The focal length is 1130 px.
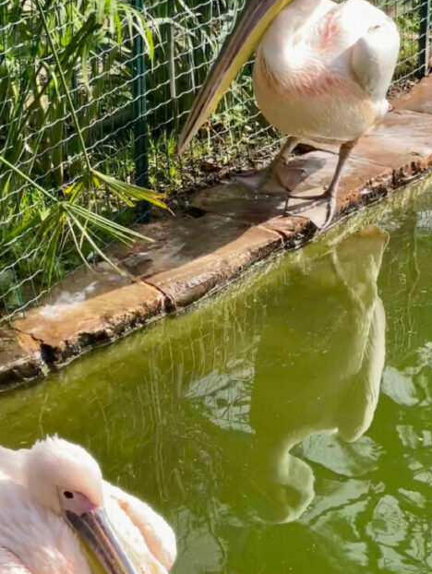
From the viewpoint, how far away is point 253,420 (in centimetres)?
322

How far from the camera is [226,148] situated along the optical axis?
185 inches

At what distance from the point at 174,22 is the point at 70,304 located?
1139 mm

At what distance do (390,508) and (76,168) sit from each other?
171cm

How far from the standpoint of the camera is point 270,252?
160 inches

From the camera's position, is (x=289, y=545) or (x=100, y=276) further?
(x=100, y=276)

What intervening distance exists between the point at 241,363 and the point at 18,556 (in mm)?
1526

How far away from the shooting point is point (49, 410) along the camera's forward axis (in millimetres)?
3243

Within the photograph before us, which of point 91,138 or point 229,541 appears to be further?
point 91,138

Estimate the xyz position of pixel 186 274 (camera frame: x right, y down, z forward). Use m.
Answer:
(-0.10, -0.04, 3.79)

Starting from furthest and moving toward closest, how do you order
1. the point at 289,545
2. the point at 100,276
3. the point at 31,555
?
1. the point at 100,276
2. the point at 289,545
3. the point at 31,555

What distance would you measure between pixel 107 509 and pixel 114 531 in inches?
3.1

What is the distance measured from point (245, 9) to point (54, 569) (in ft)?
8.30

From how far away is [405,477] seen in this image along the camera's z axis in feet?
9.55

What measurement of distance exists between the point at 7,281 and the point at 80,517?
5.21ft

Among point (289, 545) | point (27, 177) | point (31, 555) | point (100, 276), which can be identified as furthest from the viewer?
point (100, 276)

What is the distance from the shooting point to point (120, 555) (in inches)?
81.1

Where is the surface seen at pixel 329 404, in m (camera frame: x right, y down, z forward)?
(0.33, 0.34, 3.28)

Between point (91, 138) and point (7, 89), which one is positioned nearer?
point (7, 89)

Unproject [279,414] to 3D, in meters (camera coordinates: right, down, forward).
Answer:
(0.18, 0.37, 3.24)

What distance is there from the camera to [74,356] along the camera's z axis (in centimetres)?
345

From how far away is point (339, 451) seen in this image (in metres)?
3.04

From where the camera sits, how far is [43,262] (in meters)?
3.62
